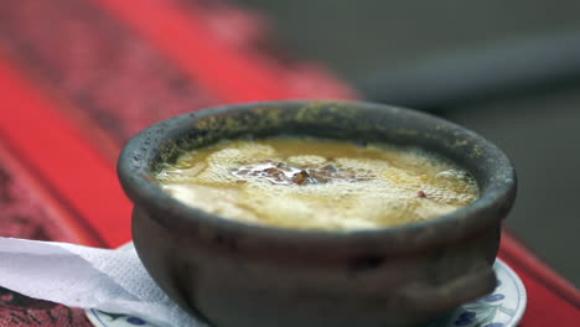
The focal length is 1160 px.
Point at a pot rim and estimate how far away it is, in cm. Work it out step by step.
Position in the image: (311, 238)
Opposite edges: (118, 171), (512, 201)
Span in the image = sqrt((512 - 118)^2 + (201 - 171)^2) = 395 px
True span ≈ 14.3 cm
Distance = focal length * true span / span in the image = 1160 * 14.3 / 395 = 42.0 cm
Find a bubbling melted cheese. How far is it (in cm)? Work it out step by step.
Position in the image: (317, 183)
Opposite edges: (156, 176), (476, 188)
Span in the image = sqrt((476 - 156)^2 + (188 - 176)^2) = 320 px
True span ≈ 13.3 cm
Distance = focal length * true span / span in the image = 1160 * 13.3 / 320 = 48.2 cm
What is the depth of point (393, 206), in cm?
45.7
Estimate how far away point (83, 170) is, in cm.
63.8
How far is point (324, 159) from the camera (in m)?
0.521
